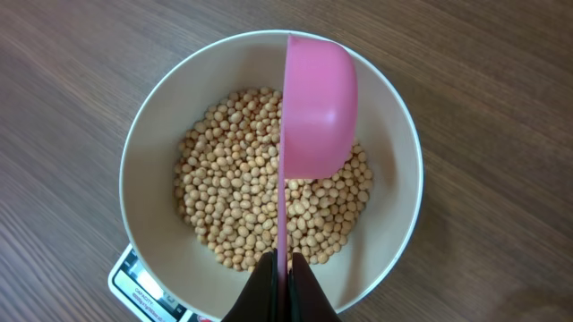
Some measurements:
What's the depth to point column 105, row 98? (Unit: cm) About 30.2 centimeters.
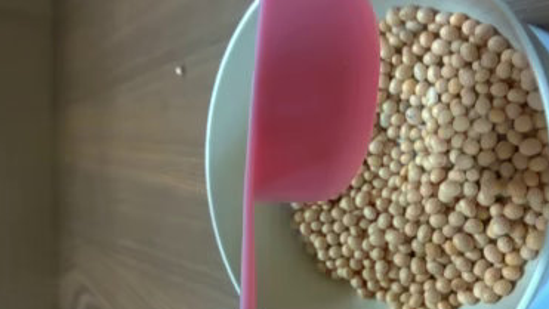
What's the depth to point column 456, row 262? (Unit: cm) About 19.6 centimeters.
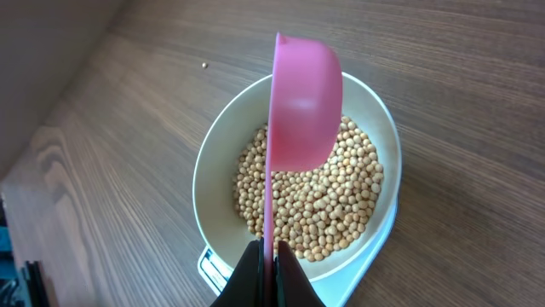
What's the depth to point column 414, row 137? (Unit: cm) About 26.5 centimeters.
